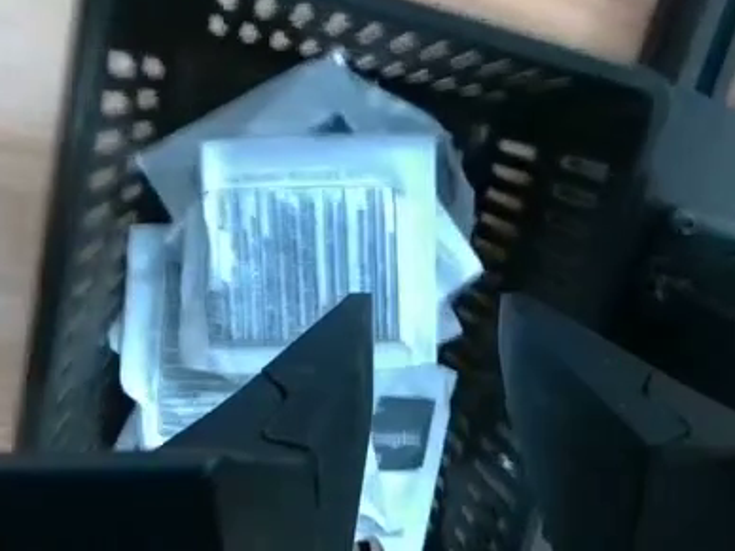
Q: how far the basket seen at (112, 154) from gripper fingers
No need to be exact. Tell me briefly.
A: 0.07 m in a straight line.
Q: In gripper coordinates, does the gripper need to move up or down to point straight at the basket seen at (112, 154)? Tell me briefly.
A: The gripper should go up.
